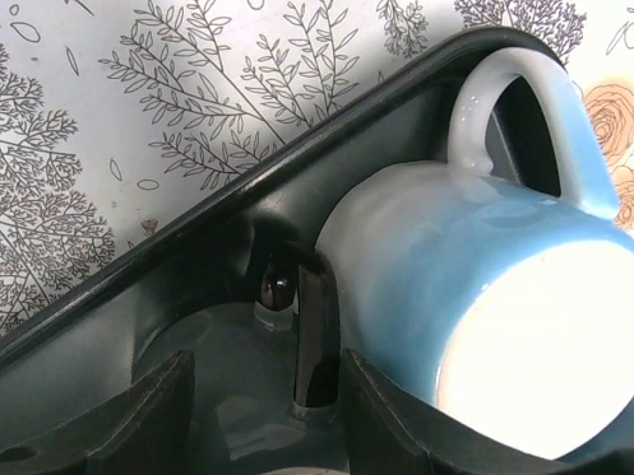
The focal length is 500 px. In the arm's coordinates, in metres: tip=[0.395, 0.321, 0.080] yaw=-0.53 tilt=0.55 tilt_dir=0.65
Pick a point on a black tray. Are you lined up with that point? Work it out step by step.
Black tray: at (64, 362)
Where the gripper would land: (245, 313)
Offset right in the image ≈ -0.070 m
Offset up in the image ≈ -0.025 m
Image right, in the arm's axes = (cos(yaw), sin(yaw)) = (cos(-0.53), sin(-0.53)) = (0.863, -0.506)
Image up, in the arm's axes = (-sin(yaw), cos(yaw)) = (0.506, 0.863)
Move = offset right · image right + offset up · image up = -0.070 · (0.863, -0.506) + (-0.025) · (0.506, 0.863) = (-0.073, 0.014) m
Goal = tip + move = (0.395, 0.321) + (-0.073, 0.014) = (0.322, 0.335) m
Distance to move = √((-0.073)² + 0.014²) = 0.074 m
Lined up (within 0.02 m)? 0.074 ≥ 0.02, so no
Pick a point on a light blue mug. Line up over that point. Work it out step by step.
Light blue mug: at (501, 298)
Where the gripper would land: (245, 313)
Offset right in the image ≈ 0.053 m
Offset up in the image ≈ 0.026 m
Image right, in the arm's axes = (cos(yaw), sin(yaw)) = (cos(-0.53), sin(-0.53)) = (0.863, -0.506)
Image up, in the arm's axes = (-sin(yaw), cos(yaw)) = (0.506, 0.863)
Move = offset right · image right + offset up · image up = 0.053 · (0.863, -0.506) + 0.026 · (0.506, 0.863) = (0.059, -0.004) m
Goal = tip + move = (0.395, 0.321) + (0.059, -0.004) = (0.454, 0.317) m
Distance to move = √(0.059² + (-0.004)²) = 0.059 m
Already lined up (within 0.02 m)? 0.059 ≥ 0.02, so no
